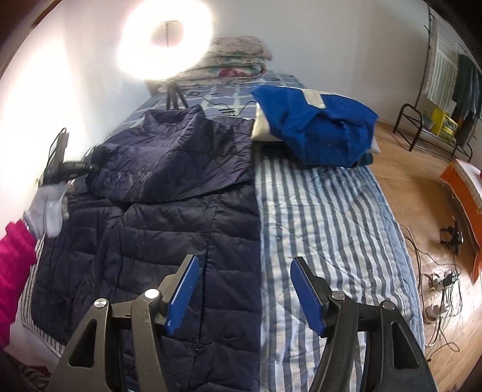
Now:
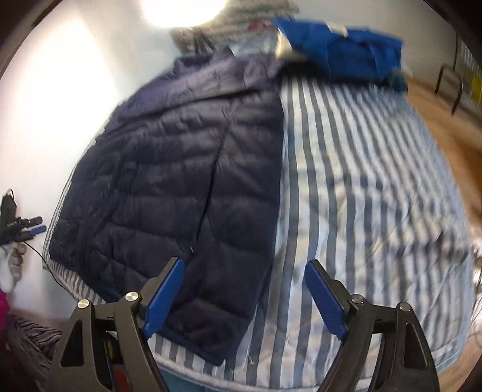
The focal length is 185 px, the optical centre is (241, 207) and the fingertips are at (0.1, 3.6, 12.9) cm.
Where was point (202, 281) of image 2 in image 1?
[210, 372]
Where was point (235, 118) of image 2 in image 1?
[216, 221]
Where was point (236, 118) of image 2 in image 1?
[216, 222]
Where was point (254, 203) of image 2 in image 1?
[243, 313]
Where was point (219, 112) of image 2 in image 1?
[199, 212]
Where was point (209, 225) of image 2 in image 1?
[208, 330]
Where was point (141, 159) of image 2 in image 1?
[125, 251]
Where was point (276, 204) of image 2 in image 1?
[260, 310]
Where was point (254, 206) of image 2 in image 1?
[243, 315]
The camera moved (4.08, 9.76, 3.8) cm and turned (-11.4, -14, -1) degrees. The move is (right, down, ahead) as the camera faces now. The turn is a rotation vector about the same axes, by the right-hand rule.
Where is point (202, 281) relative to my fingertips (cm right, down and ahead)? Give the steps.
In image 1: (210, 372)
Lens distortion: too large to triangulate
Estimated depth ~ 16.9 cm
Right of the camera ~ -3.8 cm
Down from the camera ~ 7.3 cm
Offset = (right, down, depth) - fingertips = (-3.8, 7.3, 16.9) - (0.1, 3.6, 12.9) = (-3.9, 3.7, 4.0) cm
Between the fingers? no
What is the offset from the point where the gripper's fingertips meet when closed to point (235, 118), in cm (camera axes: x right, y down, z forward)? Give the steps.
In image 1: (216, 221)
Lens distortion: too large to triangulate
Estimated depth ~ 23.8 cm
Right of the camera ~ -0.8 cm
Down from the camera ~ -12.5 cm
Offset = (right, down, depth) - fingertips = (-0.8, -12.5, 23.8) - (0.1, 3.6, 12.9) = (-0.9, -16.1, 10.9) cm
Between the fingers? no
